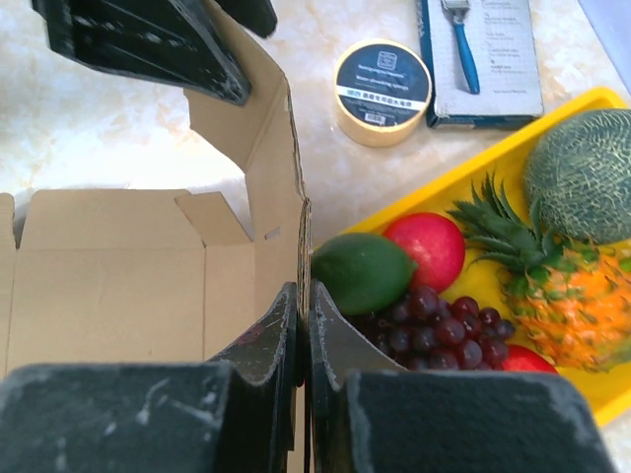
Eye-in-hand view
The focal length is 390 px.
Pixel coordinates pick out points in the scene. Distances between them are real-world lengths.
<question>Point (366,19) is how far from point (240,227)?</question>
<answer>Around 29.1 centimetres</answer>
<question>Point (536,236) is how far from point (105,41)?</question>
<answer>Around 34.0 centimetres</answer>
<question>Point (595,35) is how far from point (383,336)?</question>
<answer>Around 44.7 centimetres</answer>
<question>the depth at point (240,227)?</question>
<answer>Around 38.5 centimetres</answer>
